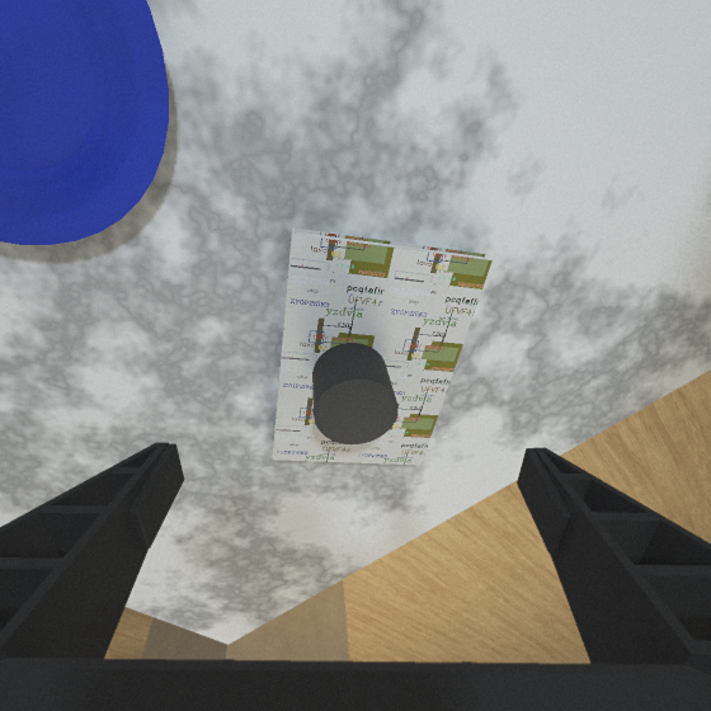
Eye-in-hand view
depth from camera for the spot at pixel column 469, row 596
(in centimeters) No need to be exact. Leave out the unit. 210
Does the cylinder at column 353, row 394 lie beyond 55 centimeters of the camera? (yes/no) No
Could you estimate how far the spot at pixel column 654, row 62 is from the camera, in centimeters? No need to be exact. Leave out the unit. 23
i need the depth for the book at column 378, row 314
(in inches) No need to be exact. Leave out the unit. 11
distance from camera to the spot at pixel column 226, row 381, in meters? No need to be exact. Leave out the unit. 0.31
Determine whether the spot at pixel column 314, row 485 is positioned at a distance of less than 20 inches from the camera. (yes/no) Yes
